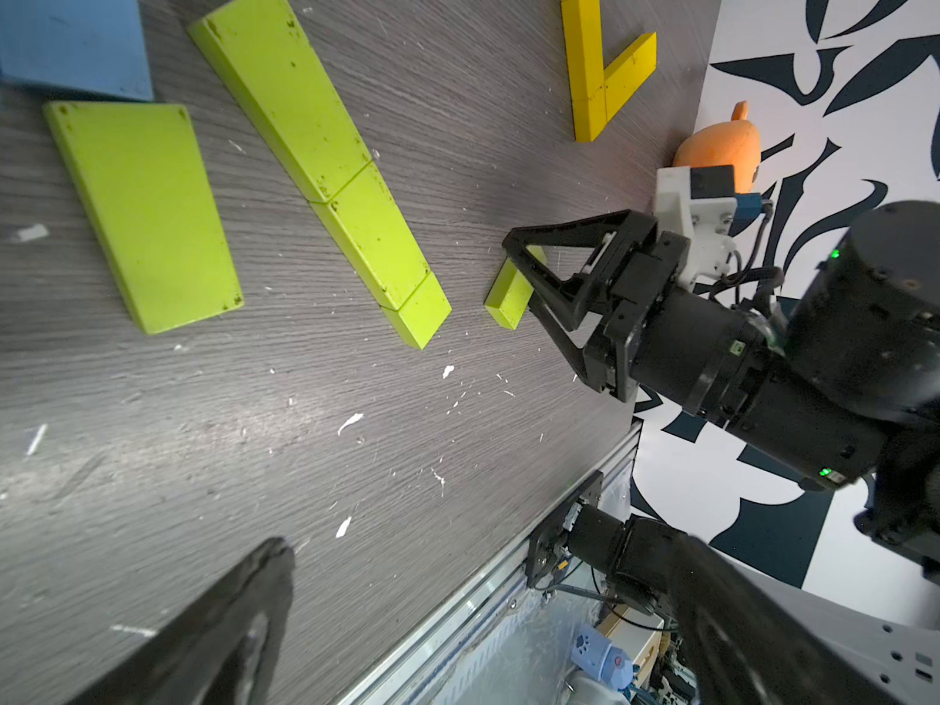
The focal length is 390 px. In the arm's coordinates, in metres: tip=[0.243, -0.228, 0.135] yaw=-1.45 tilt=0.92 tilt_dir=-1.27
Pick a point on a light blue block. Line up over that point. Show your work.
Light blue block: at (66, 45)
Going straight down, the gripper lands at: (247, 409)
Error right in the image ~ -0.030 m
Error up in the image ~ 0.112 m
Image right, in the arm's axes = (cos(yaw), sin(yaw)) = (cos(-1.45), sin(-1.45)) = (0.121, -0.993)
Image up, in the arm's axes = (-sin(yaw), cos(yaw)) = (0.993, 0.121)
Move = error right * image right + error up * image up = -0.030 * (0.121, -0.993) + 0.112 * (0.993, 0.121) = (0.108, 0.043) m
Goal = tip + move = (0.243, -0.228) + (0.108, 0.043) = (0.351, -0.185) m
Distance to move = sqrt(0.108**2 + 0.043**2) = 0.116 m
Already lined up (within 0.02 m)? 0.116 >= 0.02, so no
